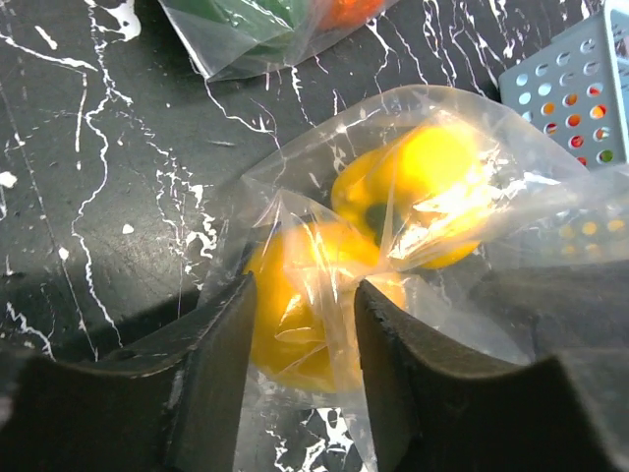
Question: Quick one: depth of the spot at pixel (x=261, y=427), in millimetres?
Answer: 191 millimetres

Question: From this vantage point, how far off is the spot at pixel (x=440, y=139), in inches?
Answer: 6.8 inches

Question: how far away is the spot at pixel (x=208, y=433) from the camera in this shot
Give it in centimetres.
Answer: 8.6 centimetres

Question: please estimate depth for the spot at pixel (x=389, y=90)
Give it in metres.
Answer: 0.247 metres

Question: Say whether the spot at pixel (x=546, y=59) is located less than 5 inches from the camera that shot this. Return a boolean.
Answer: false

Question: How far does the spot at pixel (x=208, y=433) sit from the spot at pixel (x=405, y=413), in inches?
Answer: 1.7 inches

